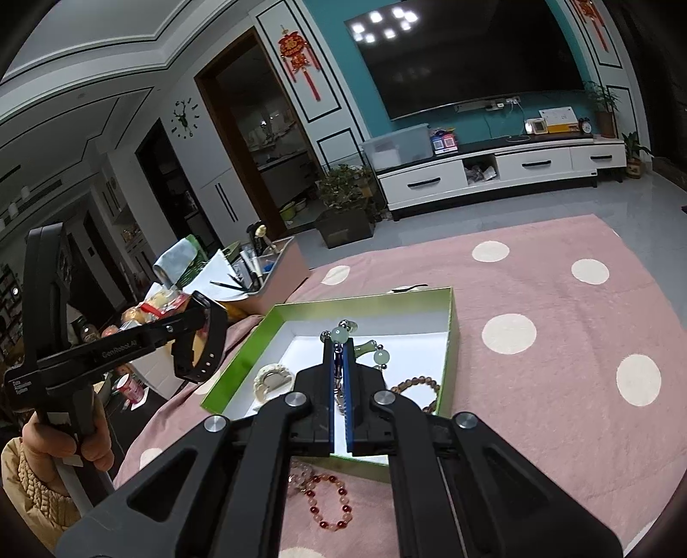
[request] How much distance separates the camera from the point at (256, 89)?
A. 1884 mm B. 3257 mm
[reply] B
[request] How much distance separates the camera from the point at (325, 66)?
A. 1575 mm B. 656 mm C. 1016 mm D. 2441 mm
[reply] A
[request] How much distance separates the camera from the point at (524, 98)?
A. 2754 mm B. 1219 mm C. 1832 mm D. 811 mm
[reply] B
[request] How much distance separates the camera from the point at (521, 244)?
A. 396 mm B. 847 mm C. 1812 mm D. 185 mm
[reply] A
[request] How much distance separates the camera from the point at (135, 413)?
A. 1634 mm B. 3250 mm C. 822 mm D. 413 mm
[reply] D
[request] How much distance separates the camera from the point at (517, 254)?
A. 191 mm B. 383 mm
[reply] B
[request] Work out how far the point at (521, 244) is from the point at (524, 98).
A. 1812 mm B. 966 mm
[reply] A
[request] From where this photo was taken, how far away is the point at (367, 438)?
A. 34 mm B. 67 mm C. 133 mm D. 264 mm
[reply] B
